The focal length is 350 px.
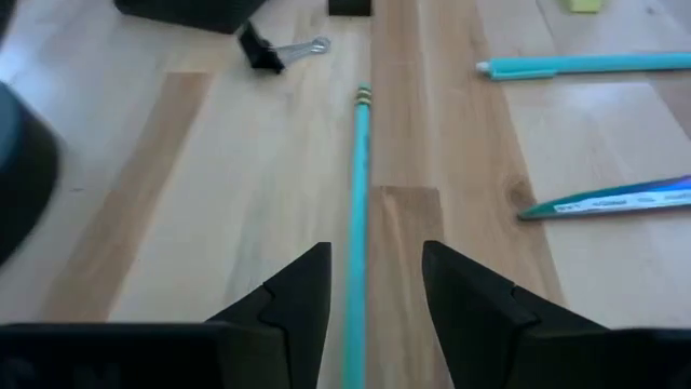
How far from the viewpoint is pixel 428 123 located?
190 millimetres

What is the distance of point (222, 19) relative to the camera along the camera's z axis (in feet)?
0.78

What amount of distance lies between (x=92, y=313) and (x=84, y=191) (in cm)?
6.6

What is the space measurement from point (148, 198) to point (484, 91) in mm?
190

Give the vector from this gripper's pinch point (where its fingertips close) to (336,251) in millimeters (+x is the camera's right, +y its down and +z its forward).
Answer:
(-15, 3, 38)

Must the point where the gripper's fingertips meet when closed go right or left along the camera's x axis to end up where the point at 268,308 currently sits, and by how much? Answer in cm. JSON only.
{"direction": "left", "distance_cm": 2.5}

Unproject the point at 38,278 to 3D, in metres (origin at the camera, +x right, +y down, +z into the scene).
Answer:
(-0.129, 0.033, 0.144)

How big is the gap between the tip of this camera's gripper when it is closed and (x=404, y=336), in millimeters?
38

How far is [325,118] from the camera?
195 millimetres

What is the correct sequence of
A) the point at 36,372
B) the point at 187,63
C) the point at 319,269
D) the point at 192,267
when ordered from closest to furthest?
the point at 36,372 → the point at 319,269 → the point at 192,267 → the point at 187,63

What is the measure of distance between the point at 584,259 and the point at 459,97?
0.351 feet

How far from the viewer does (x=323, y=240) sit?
0.15 metres

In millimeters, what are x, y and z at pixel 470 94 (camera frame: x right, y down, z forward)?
(71, -60, 203)

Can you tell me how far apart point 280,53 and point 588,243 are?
0.668 ft

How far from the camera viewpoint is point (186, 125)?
0.19 m

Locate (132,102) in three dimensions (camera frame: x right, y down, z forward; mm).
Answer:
(-129, -57, 207)

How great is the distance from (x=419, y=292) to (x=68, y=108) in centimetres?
22.4

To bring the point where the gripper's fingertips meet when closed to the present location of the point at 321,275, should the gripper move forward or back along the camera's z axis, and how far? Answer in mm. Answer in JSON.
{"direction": "back", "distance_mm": 27}

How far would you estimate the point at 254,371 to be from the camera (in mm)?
41

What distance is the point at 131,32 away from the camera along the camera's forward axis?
251mm

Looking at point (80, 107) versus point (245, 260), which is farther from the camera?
point (80, 107)

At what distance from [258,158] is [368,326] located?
10.0 cm

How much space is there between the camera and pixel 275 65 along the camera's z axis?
0.21 meters

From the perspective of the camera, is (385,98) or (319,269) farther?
(385,98)

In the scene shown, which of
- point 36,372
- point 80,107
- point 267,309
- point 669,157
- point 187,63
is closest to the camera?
point 36,372

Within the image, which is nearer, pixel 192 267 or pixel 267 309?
pixel 267 309

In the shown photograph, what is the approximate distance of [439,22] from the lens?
24.8cm
